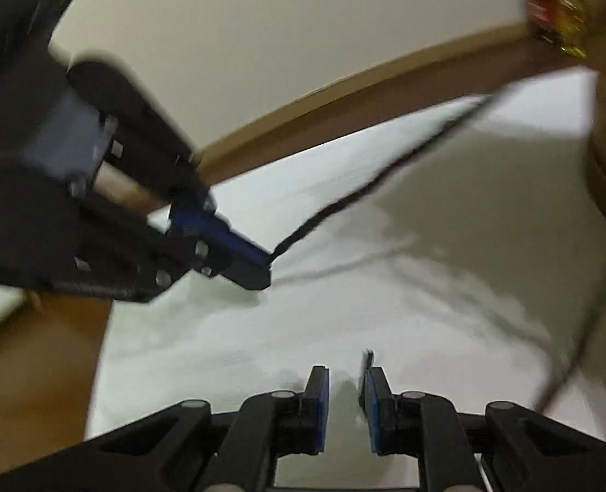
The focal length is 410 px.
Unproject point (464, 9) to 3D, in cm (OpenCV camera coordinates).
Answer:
(63.3, -100.7, 138.7)

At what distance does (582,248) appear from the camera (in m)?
0.166

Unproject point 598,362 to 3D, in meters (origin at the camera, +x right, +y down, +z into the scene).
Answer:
(0.126, 0.048, 0.135)

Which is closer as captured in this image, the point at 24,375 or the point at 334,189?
the point at 334,189

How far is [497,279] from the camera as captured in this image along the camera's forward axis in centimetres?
18.1

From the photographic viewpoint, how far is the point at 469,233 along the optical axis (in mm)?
204

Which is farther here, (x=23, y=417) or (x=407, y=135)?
(x=23, y=417)

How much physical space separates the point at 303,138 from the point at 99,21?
3.140 feet

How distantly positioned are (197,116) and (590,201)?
165.9 centimetres

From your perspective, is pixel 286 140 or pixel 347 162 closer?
pixel 347 162

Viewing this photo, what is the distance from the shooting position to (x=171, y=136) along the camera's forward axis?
185mm

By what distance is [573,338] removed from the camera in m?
0.147

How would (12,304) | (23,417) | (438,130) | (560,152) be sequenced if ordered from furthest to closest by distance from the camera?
(12,304)
(23,417)
(438,130)
(560,152)

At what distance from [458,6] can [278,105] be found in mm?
868

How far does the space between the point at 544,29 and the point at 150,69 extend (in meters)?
1.599

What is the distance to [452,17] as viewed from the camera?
141.3cm

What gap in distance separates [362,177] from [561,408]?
7.31 inches

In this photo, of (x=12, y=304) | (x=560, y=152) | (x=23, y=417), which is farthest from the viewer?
(x=12, y=304)

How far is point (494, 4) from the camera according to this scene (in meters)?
1.362

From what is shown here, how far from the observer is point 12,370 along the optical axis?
1.574 meters

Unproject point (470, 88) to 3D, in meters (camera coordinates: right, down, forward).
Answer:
(0.597, -0.595, 1.328)

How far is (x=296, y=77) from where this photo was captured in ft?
5.149

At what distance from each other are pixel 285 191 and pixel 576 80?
0.236 m
